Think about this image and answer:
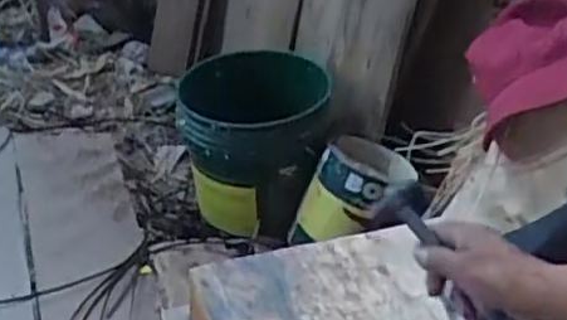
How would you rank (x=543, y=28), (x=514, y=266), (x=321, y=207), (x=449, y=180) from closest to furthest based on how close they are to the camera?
1. (x=514, y=266)
2. (x=543, y=28)
3. (x=449, y=180)
4. (x=321, y=207)

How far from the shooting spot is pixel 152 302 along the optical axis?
1182 mm

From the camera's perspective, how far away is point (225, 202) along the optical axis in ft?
4.54

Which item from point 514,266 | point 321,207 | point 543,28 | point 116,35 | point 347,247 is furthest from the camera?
point 116,35

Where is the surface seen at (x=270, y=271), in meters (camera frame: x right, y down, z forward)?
(-0.013, 0.118, 0.751)

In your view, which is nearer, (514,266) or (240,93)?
(514,266)

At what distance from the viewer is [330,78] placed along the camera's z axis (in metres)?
1.42

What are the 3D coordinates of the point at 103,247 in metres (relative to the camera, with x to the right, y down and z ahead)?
(-0.344, 0.167, 1.335)

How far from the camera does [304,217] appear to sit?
1.37m

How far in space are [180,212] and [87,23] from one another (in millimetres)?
964

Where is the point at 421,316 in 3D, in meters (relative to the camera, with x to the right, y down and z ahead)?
(0.137, 0.157, 0.721)

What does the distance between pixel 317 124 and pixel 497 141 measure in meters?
0.49

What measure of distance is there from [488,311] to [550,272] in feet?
0.24

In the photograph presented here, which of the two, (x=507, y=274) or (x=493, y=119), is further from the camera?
(x=493, y=119)

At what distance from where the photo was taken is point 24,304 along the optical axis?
1086mm

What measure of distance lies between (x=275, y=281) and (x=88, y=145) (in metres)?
0.91

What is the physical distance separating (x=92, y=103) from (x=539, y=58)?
1.31 meters

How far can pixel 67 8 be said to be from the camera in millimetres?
2242

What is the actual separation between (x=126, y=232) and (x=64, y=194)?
151mm

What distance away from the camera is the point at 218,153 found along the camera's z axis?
4.230ft

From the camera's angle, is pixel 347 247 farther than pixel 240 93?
No

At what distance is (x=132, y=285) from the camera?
117.6 cm

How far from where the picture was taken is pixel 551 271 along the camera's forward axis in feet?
1.80
